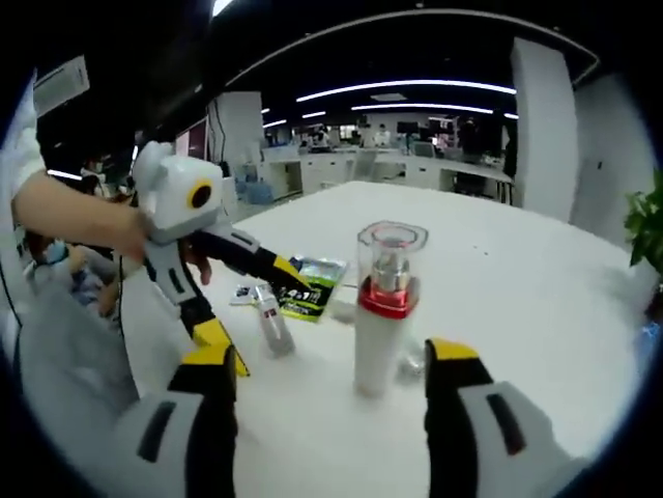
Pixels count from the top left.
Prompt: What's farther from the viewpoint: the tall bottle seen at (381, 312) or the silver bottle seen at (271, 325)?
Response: silver bottle

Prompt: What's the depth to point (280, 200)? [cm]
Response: 366

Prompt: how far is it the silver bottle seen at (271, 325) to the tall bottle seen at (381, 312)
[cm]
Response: 16

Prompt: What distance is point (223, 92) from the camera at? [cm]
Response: 330

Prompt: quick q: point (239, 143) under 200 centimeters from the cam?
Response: No.

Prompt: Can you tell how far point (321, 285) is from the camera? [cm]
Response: 35

